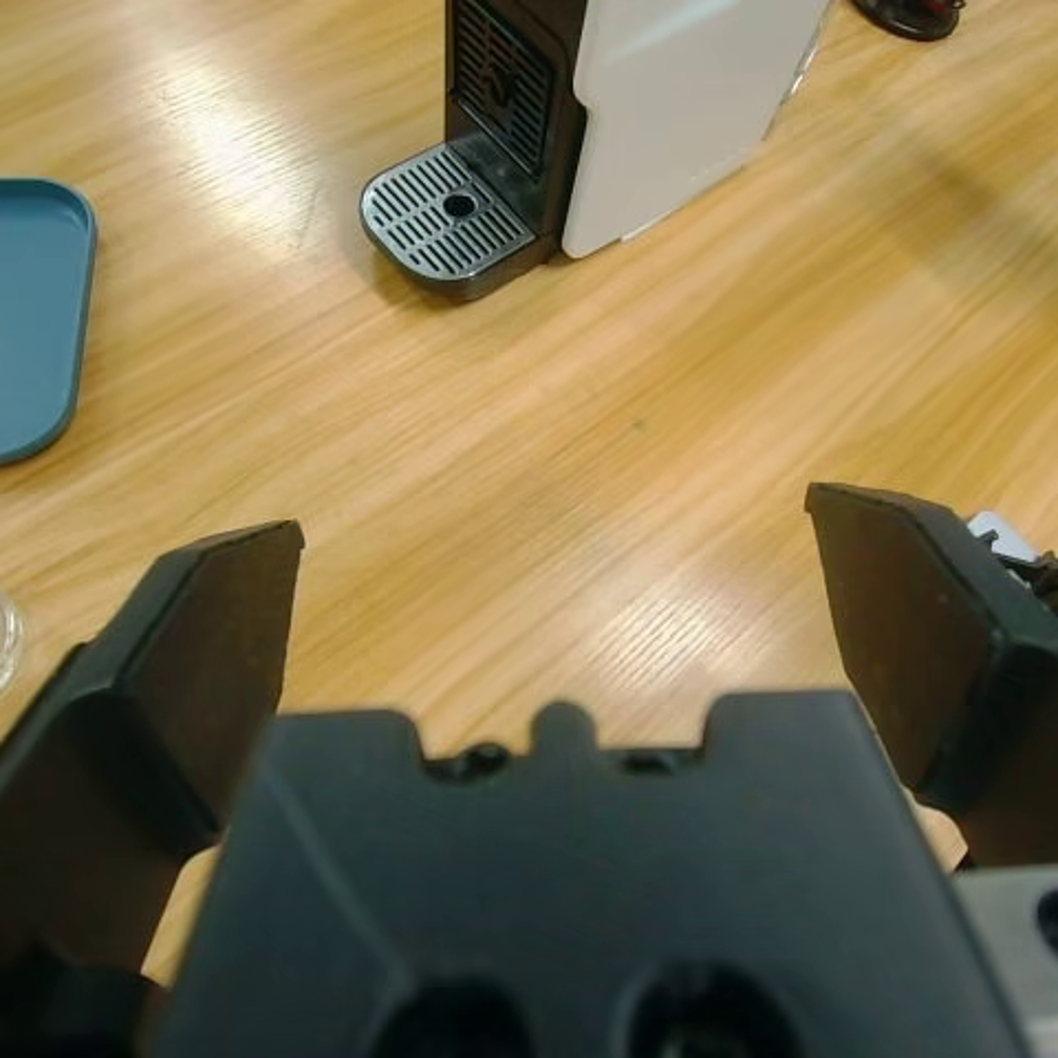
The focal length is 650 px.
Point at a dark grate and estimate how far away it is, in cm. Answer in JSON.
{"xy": [501, 87], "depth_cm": 32.0}
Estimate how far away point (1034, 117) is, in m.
0.533
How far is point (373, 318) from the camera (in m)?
0.367
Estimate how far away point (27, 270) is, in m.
0.339
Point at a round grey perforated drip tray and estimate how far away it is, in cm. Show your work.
Location: (433, 214)
Opposite edges: (388, 170), (487, 268)
Span in pixels = √((487 − 388)² + (268 − 170)²) = 139 px
Physical span ≈ 8.2 cm
Distance from the camera = focal length × physical span ÷ span in pixels = 650 × 8.2 ÷ 139 = 38.3 cm
